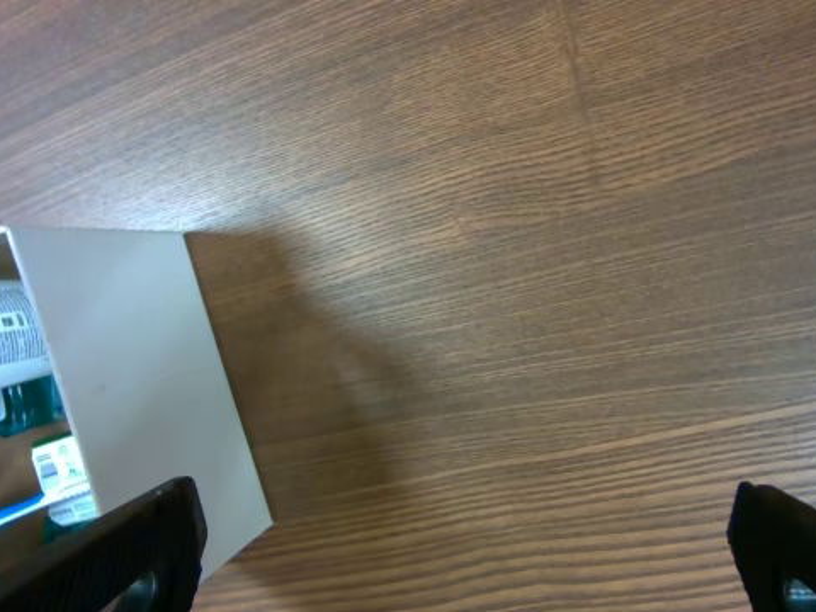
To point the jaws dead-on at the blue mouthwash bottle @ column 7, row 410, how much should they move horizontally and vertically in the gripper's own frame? The sideways and vertical offset from the gripper's axis to the blue mouthwash bottle @ column 7, row 410 is 0.277m to the left and 0.117m down.
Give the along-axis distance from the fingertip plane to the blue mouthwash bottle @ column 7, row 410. Moving straight along its axis, the tool tip reaches the level of the blue mouthwash bottle @ column 7, row 410 after 0.189m.
